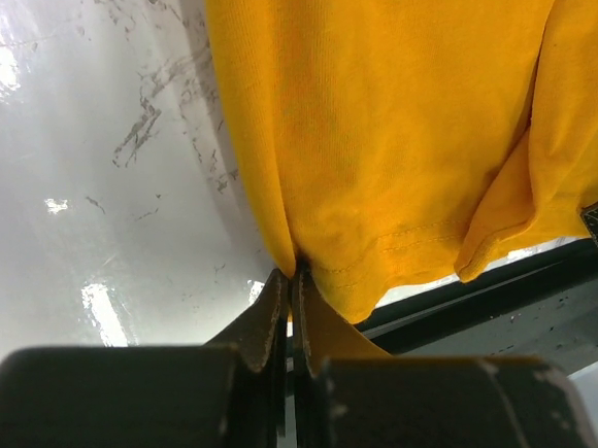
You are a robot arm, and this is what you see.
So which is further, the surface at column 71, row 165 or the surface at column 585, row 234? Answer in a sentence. In terms of distance to the camera, between the surface at column 71, row 165 and the surface at column 585, row 234 the larger belongs to the surface at column 585, row 234.
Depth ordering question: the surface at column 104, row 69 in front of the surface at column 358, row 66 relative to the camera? Yes.
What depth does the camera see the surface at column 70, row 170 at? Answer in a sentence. The image puts the surface at column 70, row 170 at a depth of 4.0 in.
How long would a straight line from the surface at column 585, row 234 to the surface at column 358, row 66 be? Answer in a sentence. The surface at column 585, row 234 and the surface at column 358, row 66 are 6.5 in apart.
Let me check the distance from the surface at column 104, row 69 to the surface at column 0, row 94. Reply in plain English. Straight-line distance, the surface at column 104, row 69 to the surface at column 0, row 94: 0.9 in.
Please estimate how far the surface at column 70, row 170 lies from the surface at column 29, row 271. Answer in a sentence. The surface at column 29, row 271 lies at a distance from the surface at column 70, row 170 of about 1.3 in.
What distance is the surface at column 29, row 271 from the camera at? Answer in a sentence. From the viewpoint of this photo, the surface at column 29, row 271 is 4.4 in away.
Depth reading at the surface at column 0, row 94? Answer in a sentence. The camera is separated from the surface at column 0, row 94 by 3.5 in.
